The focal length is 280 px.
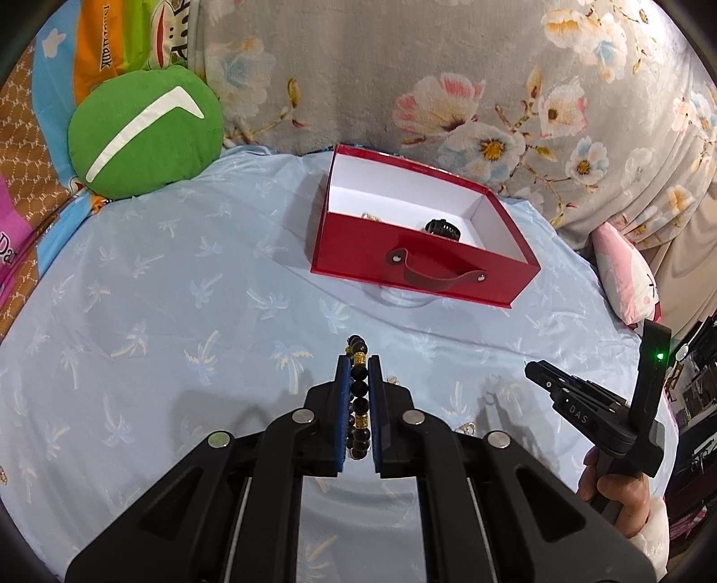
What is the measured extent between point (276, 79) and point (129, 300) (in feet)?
1.628

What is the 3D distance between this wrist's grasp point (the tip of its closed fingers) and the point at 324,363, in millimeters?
145

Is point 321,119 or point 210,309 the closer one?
point 210,309

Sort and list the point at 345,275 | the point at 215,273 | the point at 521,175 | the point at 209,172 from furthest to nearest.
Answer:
the point at 521,175 > the point at 209,172 > the point at 345,275 > the point at 215,273

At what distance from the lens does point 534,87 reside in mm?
391

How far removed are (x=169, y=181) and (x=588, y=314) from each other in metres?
0.969

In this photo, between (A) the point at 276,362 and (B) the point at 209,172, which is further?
(B) the point at 209,172

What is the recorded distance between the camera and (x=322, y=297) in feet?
1.066

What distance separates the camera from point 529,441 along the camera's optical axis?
0.808ft

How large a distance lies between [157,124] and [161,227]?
0.232 m

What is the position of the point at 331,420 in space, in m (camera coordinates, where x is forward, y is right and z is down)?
(0.077, -0.008, 0.039)

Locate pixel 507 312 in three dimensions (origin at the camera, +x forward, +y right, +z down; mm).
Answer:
(405, 246, 35)

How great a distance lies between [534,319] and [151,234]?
2.093 ft

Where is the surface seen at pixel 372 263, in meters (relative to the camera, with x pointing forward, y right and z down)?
(0.348, 0.017, -0.035)

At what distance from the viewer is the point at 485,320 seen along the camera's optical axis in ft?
1.233

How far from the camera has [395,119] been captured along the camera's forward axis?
0.516 metres

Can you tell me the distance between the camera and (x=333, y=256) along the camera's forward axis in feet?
1.117

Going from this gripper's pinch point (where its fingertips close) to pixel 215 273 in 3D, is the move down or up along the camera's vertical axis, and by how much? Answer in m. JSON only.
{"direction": "up", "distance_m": 0.056}

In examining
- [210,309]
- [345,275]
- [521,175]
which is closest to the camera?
[210,309]

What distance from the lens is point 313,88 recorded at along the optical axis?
17.85 inches

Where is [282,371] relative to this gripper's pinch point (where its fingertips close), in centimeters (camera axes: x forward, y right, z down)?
(11.7, -7.2, 4.1)

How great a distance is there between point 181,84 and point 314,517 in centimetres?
72.3

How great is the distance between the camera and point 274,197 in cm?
44.6

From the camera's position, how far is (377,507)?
17.7 cm

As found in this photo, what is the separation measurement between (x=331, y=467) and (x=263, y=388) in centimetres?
19.0

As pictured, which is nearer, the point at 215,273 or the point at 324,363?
the point at 324,363

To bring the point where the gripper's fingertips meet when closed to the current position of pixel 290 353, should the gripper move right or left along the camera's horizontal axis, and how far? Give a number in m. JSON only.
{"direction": "left", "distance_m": 0.068}
